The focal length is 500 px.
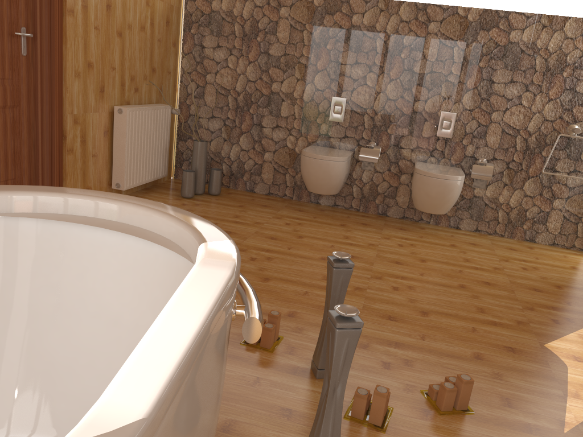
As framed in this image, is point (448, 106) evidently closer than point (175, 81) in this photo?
Yes

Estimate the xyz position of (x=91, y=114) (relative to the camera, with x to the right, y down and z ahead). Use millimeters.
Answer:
(-1335, -693, 3367)

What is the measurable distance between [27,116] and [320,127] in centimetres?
221

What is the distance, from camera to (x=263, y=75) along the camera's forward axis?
14.0ft

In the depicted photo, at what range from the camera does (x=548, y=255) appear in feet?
12.5

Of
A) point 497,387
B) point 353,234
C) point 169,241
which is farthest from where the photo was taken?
point 353,234

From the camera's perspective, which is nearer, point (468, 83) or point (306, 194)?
point (468, 83)

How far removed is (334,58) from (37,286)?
3297 mm

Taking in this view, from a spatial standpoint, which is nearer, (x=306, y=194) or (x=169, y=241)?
(x=169, y=241)

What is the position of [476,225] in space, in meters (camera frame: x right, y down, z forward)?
(1.52, 0.05, 4.15)

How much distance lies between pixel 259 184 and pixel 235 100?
2.50 feet

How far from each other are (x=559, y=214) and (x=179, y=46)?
3.44 m

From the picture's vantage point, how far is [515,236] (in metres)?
4.10

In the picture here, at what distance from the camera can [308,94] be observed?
13.8 feet

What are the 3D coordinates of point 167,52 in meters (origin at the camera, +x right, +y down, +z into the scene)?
(-1.04, -1.39, 4.20)

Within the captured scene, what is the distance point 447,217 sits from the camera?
4188 mm

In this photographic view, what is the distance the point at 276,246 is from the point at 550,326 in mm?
1609

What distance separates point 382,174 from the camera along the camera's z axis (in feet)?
13.9

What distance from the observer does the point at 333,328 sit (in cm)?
133

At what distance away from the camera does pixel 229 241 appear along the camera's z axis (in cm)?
112

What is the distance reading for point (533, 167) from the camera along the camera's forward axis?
12.9ft

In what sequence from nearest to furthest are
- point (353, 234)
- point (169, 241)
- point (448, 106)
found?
point (169, 241), point (353, 234), point (448, 106)

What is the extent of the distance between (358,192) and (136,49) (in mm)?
2091
